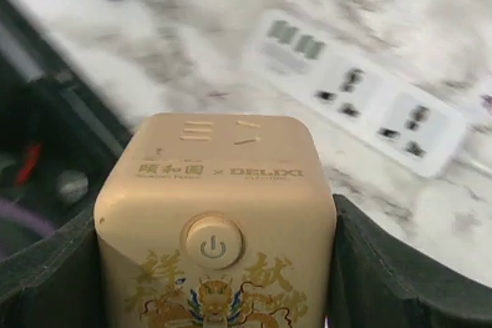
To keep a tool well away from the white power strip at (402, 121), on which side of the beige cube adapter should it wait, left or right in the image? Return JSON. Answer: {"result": "left"}
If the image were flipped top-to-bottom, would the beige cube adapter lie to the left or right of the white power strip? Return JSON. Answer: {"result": "left"}
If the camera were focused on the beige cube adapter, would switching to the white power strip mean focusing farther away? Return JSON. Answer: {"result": "yes"}
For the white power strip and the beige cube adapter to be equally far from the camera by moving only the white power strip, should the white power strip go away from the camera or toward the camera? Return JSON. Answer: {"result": "toward the camera"}
